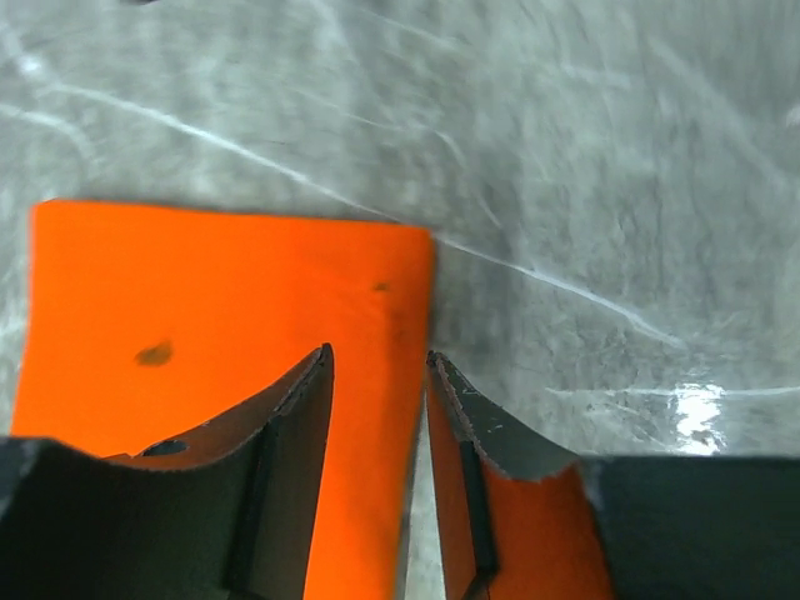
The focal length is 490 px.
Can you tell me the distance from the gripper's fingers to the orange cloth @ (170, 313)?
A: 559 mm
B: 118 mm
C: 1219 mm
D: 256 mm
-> B: 118 mm
